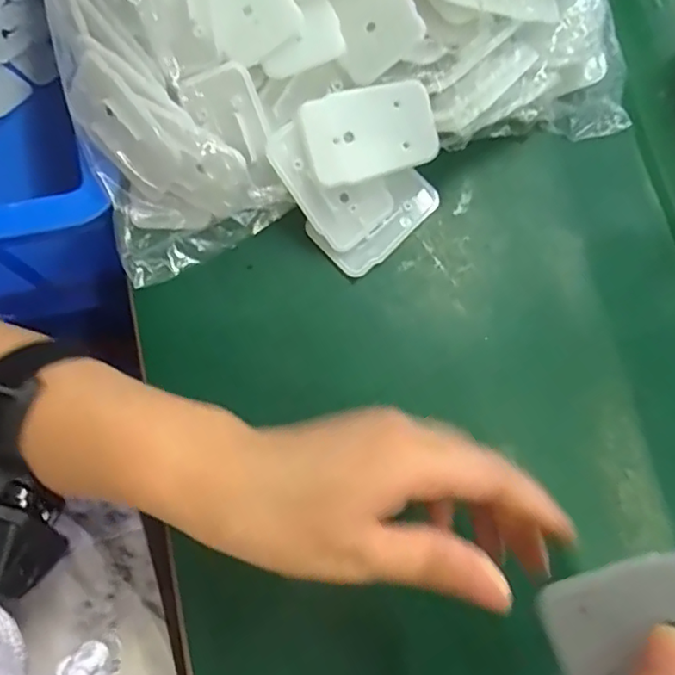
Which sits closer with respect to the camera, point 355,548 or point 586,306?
point 355,548

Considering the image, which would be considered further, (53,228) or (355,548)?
(53,228)

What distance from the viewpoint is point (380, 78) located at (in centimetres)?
28.6

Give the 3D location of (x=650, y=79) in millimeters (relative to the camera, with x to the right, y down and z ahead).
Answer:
(192, -158, 352)

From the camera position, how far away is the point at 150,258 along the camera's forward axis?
0.31 meters

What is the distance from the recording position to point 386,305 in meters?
0.31

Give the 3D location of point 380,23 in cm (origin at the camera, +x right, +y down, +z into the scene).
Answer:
(2.1, -15.5, 28.4)

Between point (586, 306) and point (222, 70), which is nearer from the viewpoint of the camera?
point (222, 70)

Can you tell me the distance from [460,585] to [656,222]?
0.24m

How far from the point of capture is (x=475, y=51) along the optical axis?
296mm

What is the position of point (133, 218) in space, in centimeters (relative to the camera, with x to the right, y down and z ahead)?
(-10.8, -6.3, 30.4)

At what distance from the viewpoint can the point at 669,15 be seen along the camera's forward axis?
0.36 m

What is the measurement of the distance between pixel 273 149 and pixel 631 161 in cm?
20.3

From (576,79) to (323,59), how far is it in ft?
0.47

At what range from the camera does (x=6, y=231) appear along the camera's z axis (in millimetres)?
293

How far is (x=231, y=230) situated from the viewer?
31.2 centimetres

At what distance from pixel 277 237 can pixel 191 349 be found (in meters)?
0.08

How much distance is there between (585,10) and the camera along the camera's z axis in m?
0.30

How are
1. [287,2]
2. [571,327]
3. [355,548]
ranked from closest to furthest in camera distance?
1. [355,548]
2. [287,2]
3. [571,327]

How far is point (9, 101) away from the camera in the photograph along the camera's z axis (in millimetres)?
454

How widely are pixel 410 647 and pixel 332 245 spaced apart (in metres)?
0.21

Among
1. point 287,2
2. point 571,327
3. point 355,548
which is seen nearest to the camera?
point 355,548
